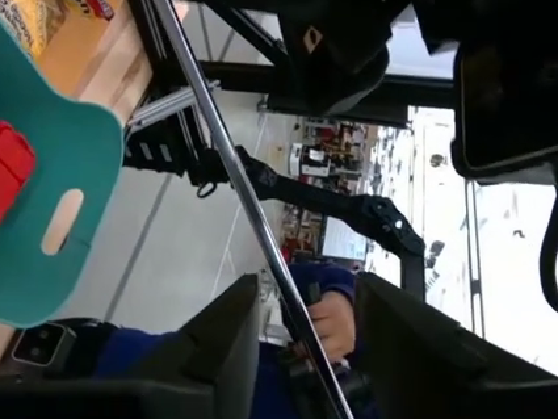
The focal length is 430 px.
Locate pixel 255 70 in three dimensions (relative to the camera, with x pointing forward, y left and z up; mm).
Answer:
(642, 36, 209)

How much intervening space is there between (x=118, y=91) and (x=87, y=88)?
2.73 inches

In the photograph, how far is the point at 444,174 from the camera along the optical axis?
4530 mm

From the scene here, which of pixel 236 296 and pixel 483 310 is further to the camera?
pixel 483 310

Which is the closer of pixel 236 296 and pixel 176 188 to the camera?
pixel 236 296

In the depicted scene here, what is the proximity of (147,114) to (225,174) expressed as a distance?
0.262 meters

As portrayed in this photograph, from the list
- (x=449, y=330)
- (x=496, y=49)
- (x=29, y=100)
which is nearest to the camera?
(x=449, y=330)

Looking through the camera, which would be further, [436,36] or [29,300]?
[29,300]

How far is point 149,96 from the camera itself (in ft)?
2.157

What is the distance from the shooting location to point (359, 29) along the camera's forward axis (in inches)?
4.85

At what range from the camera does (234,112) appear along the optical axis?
4.337 metres

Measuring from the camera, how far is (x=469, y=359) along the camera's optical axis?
0.063 meters

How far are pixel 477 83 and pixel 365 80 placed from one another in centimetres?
4.4

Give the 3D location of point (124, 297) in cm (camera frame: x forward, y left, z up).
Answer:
(254.8, 94.0, -53.3)

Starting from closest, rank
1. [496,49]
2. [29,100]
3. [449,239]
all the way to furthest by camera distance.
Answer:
[496,49], [29,100], [449,239]

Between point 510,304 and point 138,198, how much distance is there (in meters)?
3.169

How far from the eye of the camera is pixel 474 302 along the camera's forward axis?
3.772 metres

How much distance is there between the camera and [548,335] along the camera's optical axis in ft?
11.337

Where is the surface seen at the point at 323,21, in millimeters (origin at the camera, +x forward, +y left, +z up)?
(124, -13, 55)

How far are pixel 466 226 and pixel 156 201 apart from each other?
2.971m

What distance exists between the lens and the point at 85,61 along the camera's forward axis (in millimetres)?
407

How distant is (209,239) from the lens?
3.973 metres

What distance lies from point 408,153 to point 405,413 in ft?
16.195
